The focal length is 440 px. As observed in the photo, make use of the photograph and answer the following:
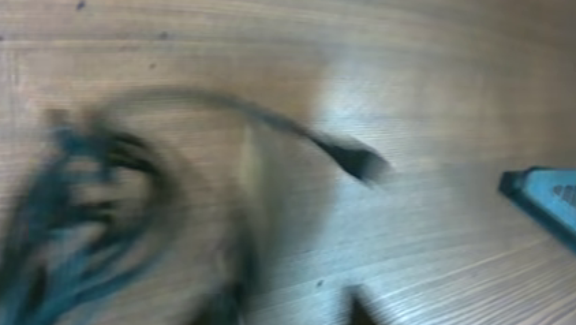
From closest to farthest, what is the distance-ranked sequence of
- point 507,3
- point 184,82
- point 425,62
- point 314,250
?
point 184,82, point 314,250, point 425,62, point 507,3

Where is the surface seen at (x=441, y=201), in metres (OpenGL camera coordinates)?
(0.161, -0.040, -0.464)

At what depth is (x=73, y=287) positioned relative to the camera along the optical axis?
271 millimetres

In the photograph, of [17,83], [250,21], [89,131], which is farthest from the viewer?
[250,21]

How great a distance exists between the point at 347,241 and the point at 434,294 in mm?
148

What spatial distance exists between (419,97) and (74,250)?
0.324m

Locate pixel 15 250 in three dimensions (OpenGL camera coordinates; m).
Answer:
(-0.154, -0.050, -0.252)

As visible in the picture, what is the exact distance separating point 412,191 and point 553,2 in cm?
34.1

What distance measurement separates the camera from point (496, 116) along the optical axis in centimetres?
50.6

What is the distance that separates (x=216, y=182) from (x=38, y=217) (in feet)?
0.369

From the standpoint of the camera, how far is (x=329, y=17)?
358mm

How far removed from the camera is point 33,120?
24.9 cm

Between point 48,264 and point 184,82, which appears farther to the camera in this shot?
point 184,82

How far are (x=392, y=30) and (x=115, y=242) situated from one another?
291mm

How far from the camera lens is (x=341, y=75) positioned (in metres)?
0.371

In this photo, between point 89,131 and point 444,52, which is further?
point 444,52

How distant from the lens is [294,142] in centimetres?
35.2

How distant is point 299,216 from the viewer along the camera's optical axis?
362mm

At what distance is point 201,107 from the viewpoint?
0.305 m

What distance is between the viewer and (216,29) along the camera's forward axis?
1.000ft

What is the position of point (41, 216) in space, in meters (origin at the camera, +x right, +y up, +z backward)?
(-0.143, -0.031, -0.257)

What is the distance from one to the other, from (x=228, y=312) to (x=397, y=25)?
0.376 meters

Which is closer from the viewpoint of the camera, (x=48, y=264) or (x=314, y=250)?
(x=48, y=264)
